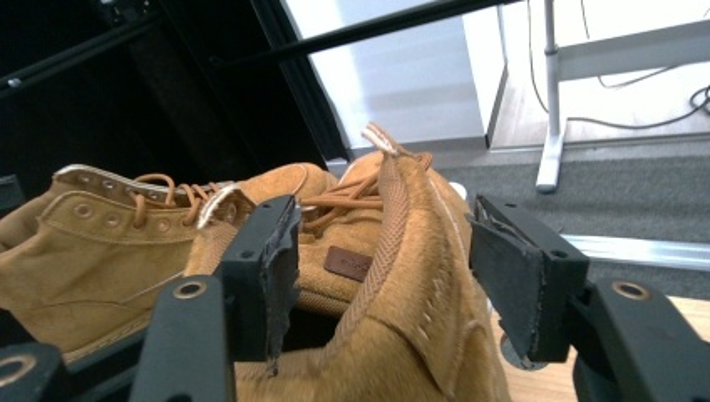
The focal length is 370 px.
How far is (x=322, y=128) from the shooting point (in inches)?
70.15

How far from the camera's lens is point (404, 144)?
1.847 m

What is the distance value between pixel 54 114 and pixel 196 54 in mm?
453

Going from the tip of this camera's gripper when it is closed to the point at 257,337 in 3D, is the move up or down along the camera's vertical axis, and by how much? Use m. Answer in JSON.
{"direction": "down", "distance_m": 0.022}

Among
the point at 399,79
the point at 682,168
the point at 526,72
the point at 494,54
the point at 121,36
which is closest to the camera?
the point at 121,36

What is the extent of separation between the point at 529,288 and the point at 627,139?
1.696m

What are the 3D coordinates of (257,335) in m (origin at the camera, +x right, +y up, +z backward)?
(-0.020, -0.028, -0.076)

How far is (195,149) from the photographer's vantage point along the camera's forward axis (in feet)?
4.386

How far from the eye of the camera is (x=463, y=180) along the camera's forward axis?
157.0 centimetres

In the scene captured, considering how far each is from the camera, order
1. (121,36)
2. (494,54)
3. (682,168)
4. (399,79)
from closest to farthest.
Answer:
(121,36) < (682,168) < (399,79) < (494,54)

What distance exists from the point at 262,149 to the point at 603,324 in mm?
1514

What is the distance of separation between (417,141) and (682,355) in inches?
70.89

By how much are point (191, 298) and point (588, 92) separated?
2.064m

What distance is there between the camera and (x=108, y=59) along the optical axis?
1111 millimetres

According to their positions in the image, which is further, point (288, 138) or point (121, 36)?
point (288, 138)

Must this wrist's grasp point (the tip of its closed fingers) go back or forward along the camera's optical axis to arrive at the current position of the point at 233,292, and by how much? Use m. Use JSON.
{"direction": "back", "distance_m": 0.039}

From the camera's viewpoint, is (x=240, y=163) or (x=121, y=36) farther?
(x=240, y=163)

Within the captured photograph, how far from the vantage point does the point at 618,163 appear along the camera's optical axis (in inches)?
52.47

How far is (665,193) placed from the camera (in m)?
1.169

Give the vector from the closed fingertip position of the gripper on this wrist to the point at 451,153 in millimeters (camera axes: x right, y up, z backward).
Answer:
(454, 231, -1626)

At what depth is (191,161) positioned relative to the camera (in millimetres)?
1343

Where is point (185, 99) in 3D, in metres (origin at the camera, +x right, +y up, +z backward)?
(-0.591, 0.352, -1.267)

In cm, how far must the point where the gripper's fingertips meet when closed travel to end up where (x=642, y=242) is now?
128.6

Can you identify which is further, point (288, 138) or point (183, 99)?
point (288, 138)

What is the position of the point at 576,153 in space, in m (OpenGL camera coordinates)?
(0.892, 0.189, -1.450)

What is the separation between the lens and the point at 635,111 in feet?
4.947

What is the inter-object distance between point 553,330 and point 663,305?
20 millimetres
